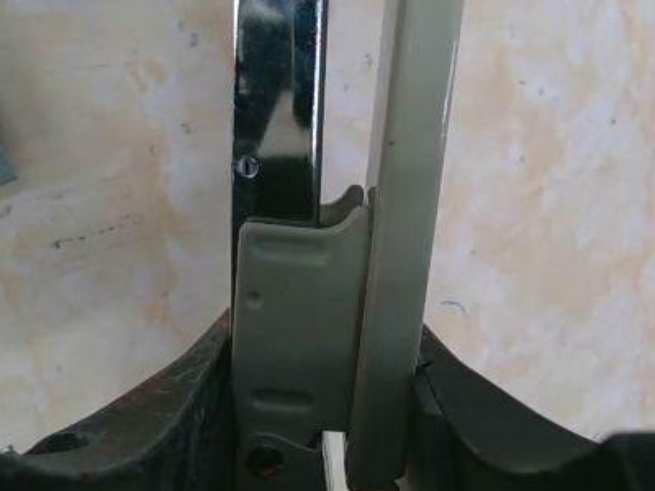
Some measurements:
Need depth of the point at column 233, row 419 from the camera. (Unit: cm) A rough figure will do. 11 cm
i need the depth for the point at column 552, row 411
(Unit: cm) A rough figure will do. 33 cm
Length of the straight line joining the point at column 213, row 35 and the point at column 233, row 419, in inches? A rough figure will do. 4 in
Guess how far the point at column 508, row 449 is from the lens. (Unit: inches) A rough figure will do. 3 in
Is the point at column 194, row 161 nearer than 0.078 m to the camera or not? no
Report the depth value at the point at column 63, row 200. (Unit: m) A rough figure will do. 0.16 m
